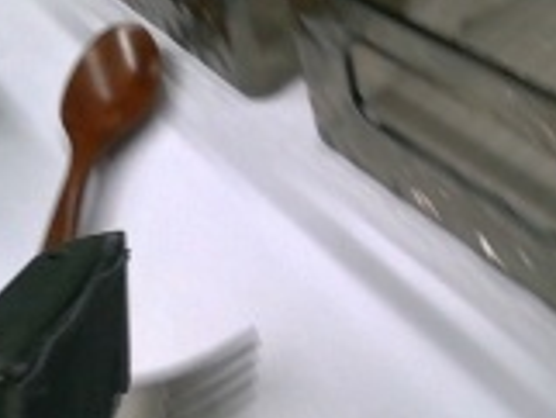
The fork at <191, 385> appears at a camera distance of 21.3 cm.
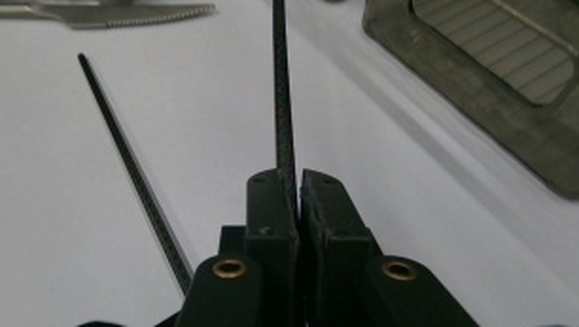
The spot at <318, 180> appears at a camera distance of 9.8 cm.
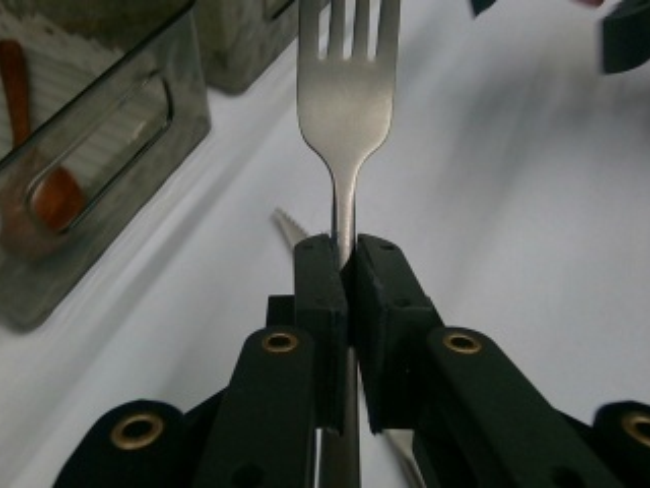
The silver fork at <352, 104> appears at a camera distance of 9.4 cm.
